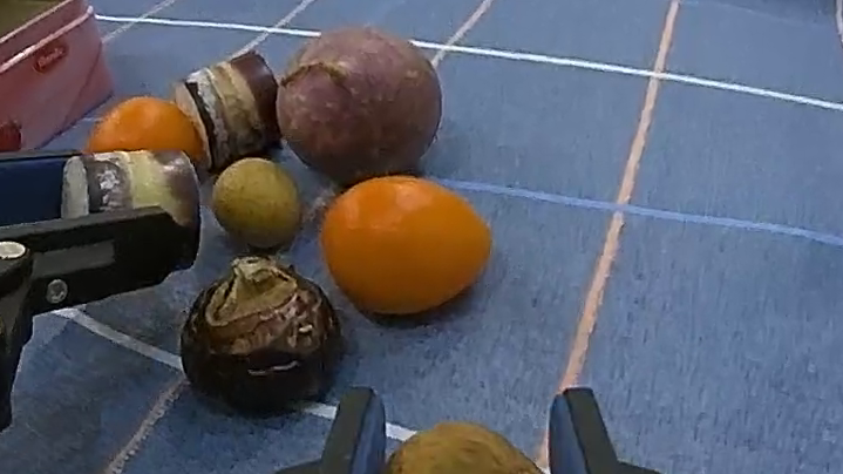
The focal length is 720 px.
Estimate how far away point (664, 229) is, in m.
0.20
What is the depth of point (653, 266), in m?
0.19
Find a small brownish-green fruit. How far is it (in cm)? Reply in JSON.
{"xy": [253, 196], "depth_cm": 19.6}
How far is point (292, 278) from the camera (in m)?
0.17
